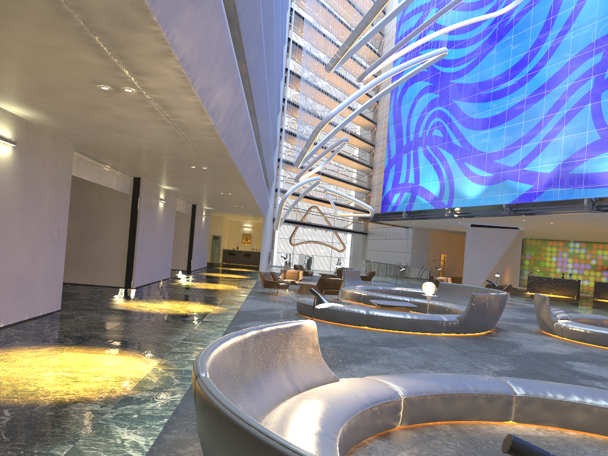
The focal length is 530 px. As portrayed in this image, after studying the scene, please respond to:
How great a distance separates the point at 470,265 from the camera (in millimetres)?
34361

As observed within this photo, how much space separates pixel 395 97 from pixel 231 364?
40800 millimetres

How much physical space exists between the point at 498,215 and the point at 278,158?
21.6 metres

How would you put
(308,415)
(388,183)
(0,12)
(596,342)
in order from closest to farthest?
1. (308,415)
2. (0,12)
3. (596,342)
4. (388,183)

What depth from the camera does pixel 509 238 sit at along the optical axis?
33293 mm

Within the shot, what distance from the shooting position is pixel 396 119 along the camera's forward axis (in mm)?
41397

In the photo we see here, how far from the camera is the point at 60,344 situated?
25.2 ft

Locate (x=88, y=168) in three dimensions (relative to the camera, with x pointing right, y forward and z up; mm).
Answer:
(-5184, 12640, 1865)

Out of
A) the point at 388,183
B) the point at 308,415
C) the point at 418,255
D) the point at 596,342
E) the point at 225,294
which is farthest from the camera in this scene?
the point at 418,255

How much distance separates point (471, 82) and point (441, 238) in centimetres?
1913

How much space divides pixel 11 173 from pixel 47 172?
127cm

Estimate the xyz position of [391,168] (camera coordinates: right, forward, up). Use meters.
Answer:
(6.91, 41.49, 6.08)

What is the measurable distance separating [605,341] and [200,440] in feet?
37.9

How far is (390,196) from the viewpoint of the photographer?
1623 inches

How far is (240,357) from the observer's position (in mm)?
4072

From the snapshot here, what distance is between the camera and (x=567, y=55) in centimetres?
2572

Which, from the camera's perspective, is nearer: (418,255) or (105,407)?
(105,407)

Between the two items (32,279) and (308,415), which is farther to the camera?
(32,279)

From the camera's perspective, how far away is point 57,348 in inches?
292

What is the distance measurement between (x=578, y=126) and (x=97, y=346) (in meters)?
24.4

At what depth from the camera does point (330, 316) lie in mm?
12081

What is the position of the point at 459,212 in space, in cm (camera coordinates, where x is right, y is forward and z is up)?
(896, 3027, 194)

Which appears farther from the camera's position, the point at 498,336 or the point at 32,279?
the point at 498,336
